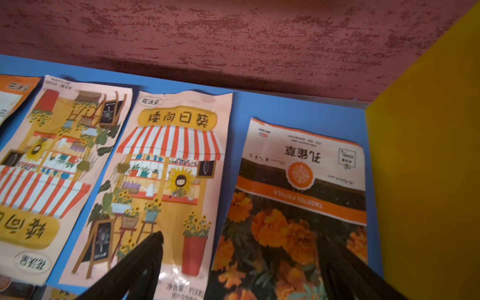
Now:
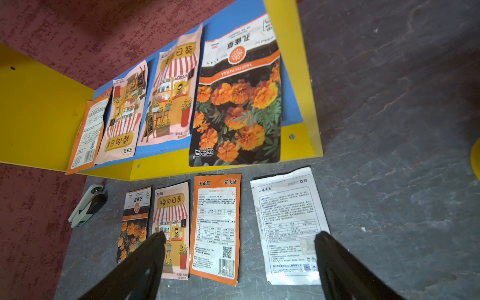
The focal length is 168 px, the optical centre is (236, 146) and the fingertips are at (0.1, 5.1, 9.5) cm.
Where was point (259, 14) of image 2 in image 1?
[329, 134]
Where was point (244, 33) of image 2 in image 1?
[312, 147]
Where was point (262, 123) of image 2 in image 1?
out of view
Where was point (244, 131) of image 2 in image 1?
out of view
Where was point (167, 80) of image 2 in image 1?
[155, 157]
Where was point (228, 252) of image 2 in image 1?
out of view
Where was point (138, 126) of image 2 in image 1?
[77, 215]
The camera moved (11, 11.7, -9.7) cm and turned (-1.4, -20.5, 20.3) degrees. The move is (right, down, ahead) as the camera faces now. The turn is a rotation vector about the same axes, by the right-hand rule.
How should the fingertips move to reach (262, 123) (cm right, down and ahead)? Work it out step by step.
Same point in image 1: out of view, so can't triangulate
Depth ~ 16.5 cm
Right of the camera ~ 2.6 cm
Down from the camera ~ -2.1 cm
Offset = (right, down, depth) - fingertips = (2.6, -2.1, 16.5) - (0.1, 5.1, 9.5) = (2.5, -7.2, 7.0) cm
If I closed now, would that point be between the fingertips? no
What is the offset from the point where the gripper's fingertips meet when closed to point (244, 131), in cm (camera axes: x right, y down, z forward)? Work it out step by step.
Same point in image 1: out of view, so can't triangulate
Depth ~ 17.0 cm
Right of the camera = (x - centre x) * depth / focal length = (244 - 236) * 17.0 / 168 = 0.8 cm
Down from the camera = (y - centre y) * depth / focal length = (131 - 146) * 17.0 / 168 = -1.5 cm
Offset = (right, down, depth) - fingertips = (0.8, -1.5, 17.0) - (0.1, 5.1, 9.5) = (0.7, -6.6, 7.5) cm
If I closed now, would that point be between the fingertips? no
